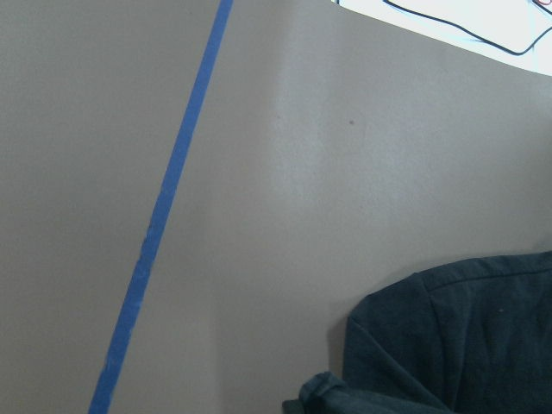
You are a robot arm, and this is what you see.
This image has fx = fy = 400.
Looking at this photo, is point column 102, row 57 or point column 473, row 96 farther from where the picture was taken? point column 473, row 96
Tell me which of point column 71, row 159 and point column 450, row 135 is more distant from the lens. point column 450, row 135
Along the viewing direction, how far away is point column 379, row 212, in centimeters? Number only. 29.9
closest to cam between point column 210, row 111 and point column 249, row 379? point column 249, row 379
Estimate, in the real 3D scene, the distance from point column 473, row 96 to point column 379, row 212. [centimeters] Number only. 15.6
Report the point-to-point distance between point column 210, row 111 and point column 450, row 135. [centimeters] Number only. 20.1
